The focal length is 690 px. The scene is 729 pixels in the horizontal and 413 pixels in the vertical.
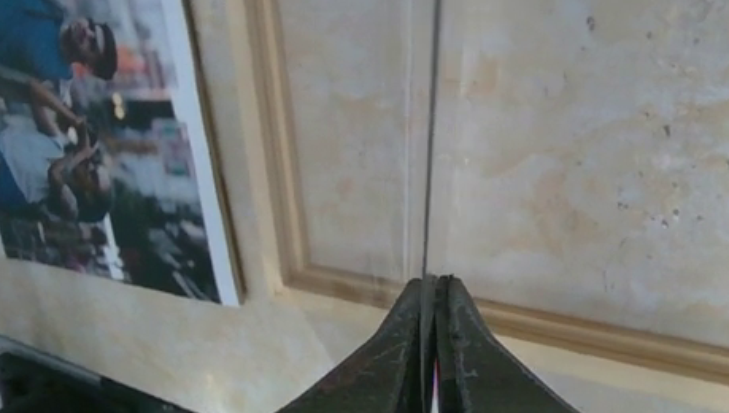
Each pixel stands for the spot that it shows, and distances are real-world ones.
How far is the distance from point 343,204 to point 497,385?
1.032ft

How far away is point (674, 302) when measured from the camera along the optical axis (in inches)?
11.86

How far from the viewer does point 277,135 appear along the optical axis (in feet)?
1.351

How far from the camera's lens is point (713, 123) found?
0.267m

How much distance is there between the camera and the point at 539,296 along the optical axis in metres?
0.343

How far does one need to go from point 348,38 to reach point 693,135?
179 millimetres

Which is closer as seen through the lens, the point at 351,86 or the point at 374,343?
the point at 374,343

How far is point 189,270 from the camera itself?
498mm

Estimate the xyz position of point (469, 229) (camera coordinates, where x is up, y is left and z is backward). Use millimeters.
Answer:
(-12, -55, -355)

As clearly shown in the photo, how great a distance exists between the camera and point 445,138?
0.345 meters

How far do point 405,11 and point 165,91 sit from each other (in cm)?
18.7

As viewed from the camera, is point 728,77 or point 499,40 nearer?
point 728,77

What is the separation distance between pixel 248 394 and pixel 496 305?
0.231 m

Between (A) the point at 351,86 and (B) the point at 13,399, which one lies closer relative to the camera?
(A) the point at 351,86

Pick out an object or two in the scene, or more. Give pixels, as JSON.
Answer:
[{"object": "thin clear pane", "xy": [434, 48]}]

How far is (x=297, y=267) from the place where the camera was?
17.26 inches

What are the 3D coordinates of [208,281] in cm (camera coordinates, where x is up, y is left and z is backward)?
(-5.1, 10.4, -48.9)

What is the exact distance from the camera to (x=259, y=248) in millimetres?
454
